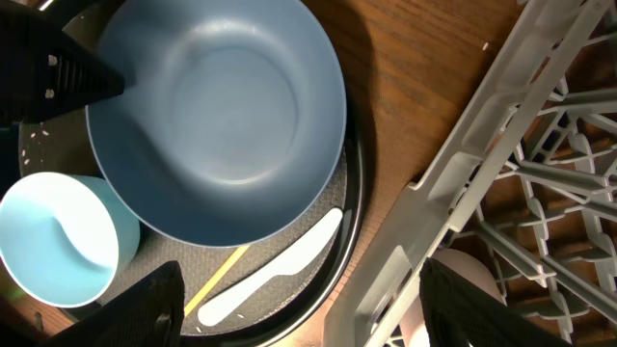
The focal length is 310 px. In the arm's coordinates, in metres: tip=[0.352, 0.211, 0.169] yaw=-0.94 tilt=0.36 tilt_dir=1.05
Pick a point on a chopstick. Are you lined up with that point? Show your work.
Chopstick: pixel (202, 294)
Going straight down, the gripper lands at: (337, 193)
Offset right in the picture ~ -0.127 m
Offset up in the picture ~ -0.102 m
Picture right, in the arm's axes = (cos(yaw), sin(yaw)) = (cos(-0.94), sin(-0.94)) = (0.590, -0.808)
Picture up, in the arm's axes = (-sin(yaw), cos(yaw)) = (0.808, 0.590)
Move = offset right * picture right + offset up * picture up = -0.127 * (0.590, -0.808) + (-0.102) * (0.808, 0.590) = (-0.157, 0.042) m
Target = tip + move = (0.352, 0.211) + (-0.157, 0.042) = (0.195, 0.253) m
Length of the move = sqrt((-0.157)**2 + 0.042**2) = 0.163 m
Lined up (within 0.02 m)? 0.163 >= 0.02, so no
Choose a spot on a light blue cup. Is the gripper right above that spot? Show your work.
Light blue cup: pixel (69, 226)
Going straight down, the gripper lands at: (337, 193)
Offset right in the picture ~ -0.269 m
Offset up in the picture ~ -0.044 m
Picture right, in the arm's axes = (cos(yaw), sin(yaw)) = (cos(-0.94), sin(-0.94)) = (0.590, -0.808)
Picture up, in the arm's axes = (-sin(yaw), cos(yaw)) = (0.808, 0.590)
Move = offset right * picture right + offset up * picture up = -0.269 * (0.590, -0.808) + (-0.044) * (0.808, 0.590) = (-0.194, 0.191) m
Target = tip + move = (0.352, 0.211) + (-0.194, 0.191) = (0.158, 0.402) m
Length of the move = sqrt((-0.194)**2 + 0.191**2) = 0.272 m
Lined up (within 0.02 m)? 0.272 >= 0.02, so no
